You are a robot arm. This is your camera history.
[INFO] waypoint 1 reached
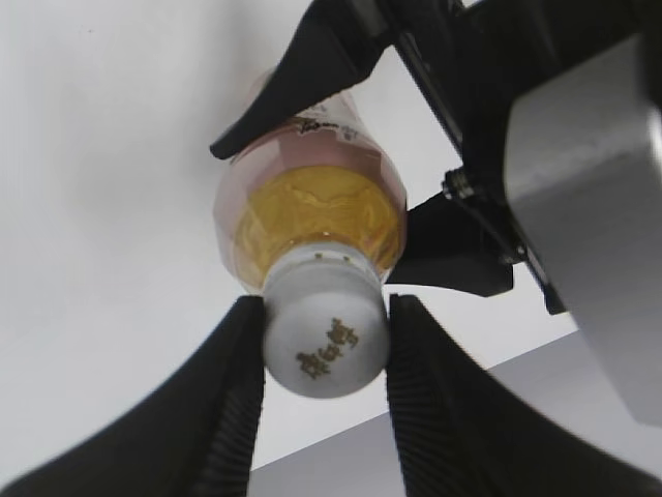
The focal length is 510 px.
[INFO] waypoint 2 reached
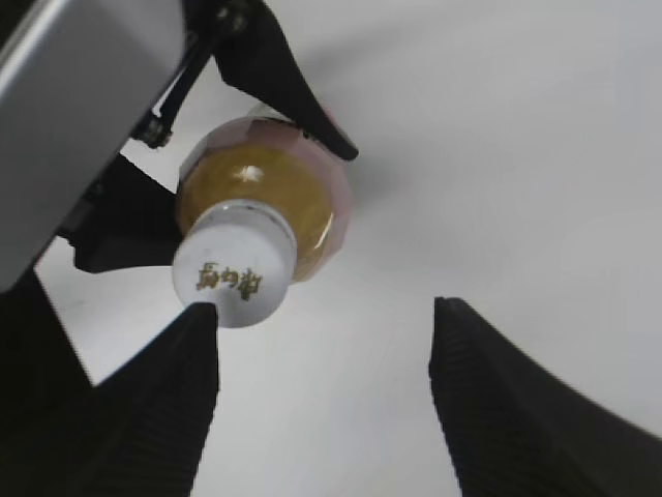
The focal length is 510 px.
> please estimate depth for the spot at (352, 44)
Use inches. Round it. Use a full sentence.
The scene depth at the spot at (352, 44) is 14 inches.
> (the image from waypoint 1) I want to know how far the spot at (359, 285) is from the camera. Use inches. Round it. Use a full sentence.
The scene depth at the spot at (359, 285) is 4 inches.
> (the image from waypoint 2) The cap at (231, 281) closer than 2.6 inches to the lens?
no
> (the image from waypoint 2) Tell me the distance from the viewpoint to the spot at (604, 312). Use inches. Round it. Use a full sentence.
The range from the camera to the spot at (604, 312) is 14 inches.
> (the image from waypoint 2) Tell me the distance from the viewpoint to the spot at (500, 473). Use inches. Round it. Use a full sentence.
In camera coordinates, the spot at (500, 473) has a depth of 3 inches.
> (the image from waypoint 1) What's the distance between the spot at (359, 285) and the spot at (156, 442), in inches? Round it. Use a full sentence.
The real-world distance between the spot at (359, 285) and the spot at (156, 442) is approximately 2 inches.
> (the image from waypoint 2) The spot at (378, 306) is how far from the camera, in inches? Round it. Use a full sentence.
The camera's distance to the spot at (378, 306) comes out to 14 inches.
